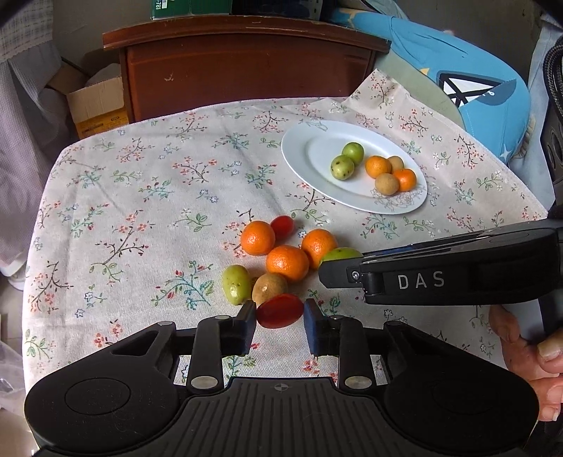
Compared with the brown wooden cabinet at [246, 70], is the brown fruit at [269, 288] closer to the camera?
yes
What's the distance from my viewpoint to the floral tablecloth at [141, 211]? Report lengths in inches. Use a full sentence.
The photo places the floral tablecloth at [141, 211] at a depth of 9.5 inches.
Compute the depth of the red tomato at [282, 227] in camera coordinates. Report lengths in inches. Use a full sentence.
The camera sees the red tomato at [282, 227] at a depth of 9.3 inches.
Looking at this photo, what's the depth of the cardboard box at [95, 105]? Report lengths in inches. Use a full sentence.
As far as I can tell, the cardboard box at [95, 105] is 14.6 inches from the camera.
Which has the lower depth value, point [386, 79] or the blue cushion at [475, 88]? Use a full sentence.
Between point [386, 79] and the blue cushion at [475, 88], the one closer to the camera is the blue cushion at [475, 88].
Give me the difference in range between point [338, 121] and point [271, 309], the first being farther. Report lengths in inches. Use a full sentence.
Depth-wise, point [338, 121] exceeds point [271, 309] by 11.0 inches.
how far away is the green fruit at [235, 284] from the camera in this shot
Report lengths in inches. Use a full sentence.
The green fruit at [235, 284] sits 7.3 inches from the camera.
